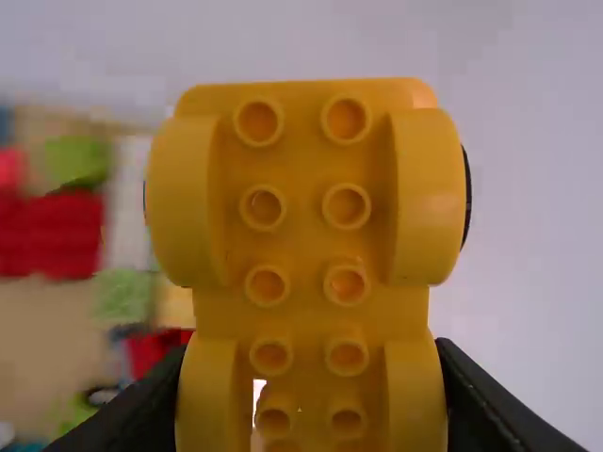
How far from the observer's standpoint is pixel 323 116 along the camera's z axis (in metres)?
0.070

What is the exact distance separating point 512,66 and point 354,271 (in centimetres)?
27.6

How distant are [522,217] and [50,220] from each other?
0.333m

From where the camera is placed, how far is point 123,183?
25.8 centimetres

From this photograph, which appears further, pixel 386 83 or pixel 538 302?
pixel 538 302

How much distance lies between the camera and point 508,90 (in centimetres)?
27.1

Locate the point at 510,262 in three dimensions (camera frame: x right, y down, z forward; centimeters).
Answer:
(14.6, 2.4, 26.6)

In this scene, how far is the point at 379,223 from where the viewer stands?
2.94 inches

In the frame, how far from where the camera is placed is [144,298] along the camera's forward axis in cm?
24.5

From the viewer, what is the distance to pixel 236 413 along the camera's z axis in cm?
7.8

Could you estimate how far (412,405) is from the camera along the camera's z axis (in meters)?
0.062

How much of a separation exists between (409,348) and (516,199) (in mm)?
235

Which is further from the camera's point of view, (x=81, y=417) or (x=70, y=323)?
(x=70, y=323)

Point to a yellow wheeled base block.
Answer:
(306, 255)

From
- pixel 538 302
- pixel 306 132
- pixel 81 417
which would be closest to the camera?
pixel 306 132

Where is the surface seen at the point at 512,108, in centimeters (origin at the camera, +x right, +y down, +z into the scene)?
(15.0, -9.0, 27.0)

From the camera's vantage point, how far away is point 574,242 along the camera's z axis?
0.869 feet

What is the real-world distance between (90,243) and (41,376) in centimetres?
11.0
